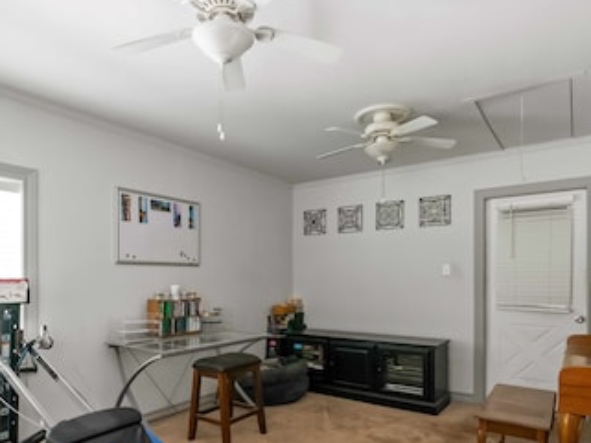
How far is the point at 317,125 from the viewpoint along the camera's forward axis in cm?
361

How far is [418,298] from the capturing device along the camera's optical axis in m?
4.76

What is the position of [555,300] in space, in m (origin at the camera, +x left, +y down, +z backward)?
(-2.35, 0.76, -4.11)

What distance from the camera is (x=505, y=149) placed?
4.43 metres

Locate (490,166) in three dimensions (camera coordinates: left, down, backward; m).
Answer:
(-1.90, -0.51, -4.53)

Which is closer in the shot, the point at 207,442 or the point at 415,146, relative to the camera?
the point at 207,442

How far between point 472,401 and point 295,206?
3025 mm

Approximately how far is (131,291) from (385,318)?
2870mm

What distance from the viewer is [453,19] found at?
2238 mm

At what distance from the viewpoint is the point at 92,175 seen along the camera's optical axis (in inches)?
131

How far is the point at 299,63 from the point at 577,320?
339 centimetres

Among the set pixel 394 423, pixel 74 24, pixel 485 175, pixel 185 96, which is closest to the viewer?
pixel 74 24

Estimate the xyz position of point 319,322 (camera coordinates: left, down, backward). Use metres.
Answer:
(-0.28, 1.32, -5.38)

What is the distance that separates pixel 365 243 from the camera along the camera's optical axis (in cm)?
516

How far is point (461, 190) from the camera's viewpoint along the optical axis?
4651mm

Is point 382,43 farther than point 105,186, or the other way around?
point 105,186

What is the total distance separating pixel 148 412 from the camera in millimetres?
3536

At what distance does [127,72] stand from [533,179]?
3708mm

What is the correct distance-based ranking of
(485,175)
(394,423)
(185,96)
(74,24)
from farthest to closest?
1. (485,175)
2. (394,423)
3. (185,96)
4. (74,24)

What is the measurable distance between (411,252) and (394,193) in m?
0.70

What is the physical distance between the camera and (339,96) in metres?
3.08

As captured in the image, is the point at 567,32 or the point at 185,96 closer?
the point at 567,32

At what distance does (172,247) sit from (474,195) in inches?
121
